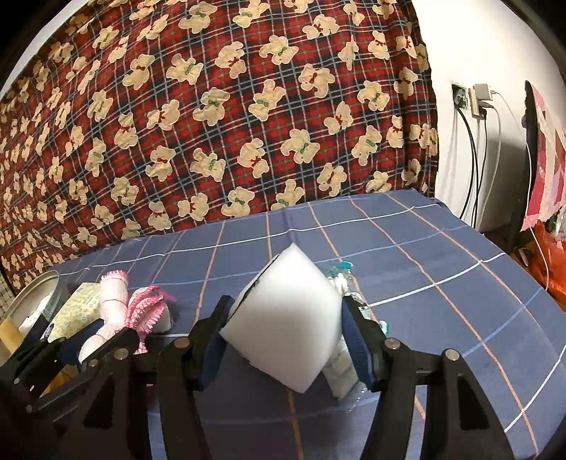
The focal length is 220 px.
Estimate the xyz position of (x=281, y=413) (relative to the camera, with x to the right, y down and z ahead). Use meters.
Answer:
(-0.003, 0.122, 0.122)

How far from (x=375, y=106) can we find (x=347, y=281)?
38.7 cm

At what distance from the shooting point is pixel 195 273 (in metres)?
0.289

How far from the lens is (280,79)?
323 millimetres

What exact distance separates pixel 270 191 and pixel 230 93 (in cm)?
21.7

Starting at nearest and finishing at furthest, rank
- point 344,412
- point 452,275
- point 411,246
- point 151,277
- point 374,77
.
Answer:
point 344,412 → point 452,275 → point 411,246 → point 151,277 → point 374,77

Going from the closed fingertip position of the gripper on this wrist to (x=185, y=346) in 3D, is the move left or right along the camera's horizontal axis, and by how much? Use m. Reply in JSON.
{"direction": "left", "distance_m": 0.040}

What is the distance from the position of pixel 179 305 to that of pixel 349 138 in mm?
418

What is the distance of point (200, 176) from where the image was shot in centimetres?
39.9

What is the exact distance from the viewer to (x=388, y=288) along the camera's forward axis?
21.5cm

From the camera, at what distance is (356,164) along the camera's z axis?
42.3 cm

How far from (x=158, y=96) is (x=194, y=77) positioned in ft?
0.255

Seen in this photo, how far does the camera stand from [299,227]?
36.3 centimetres

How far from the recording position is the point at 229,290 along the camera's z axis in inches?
9.84

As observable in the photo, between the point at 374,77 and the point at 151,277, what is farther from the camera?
the point at 374,77

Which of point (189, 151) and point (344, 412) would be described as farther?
point (189, 151)

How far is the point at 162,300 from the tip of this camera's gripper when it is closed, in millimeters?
113

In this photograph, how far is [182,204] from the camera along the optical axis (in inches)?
16.57

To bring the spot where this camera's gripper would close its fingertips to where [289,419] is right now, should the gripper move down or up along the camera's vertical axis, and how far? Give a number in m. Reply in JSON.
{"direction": "down", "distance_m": 0.087}

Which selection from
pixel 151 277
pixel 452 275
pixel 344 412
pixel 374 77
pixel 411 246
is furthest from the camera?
pixel 374 77

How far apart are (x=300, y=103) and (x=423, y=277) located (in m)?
0.358

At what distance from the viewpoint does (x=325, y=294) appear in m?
0.106

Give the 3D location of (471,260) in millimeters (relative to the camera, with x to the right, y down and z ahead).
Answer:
(250, 22, 212)

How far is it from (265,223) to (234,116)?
215 millimetres

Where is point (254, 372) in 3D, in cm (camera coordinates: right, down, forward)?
(-2.5, 10.6, 15.5)

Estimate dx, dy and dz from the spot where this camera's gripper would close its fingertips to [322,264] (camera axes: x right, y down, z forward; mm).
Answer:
(45, -10, 140)
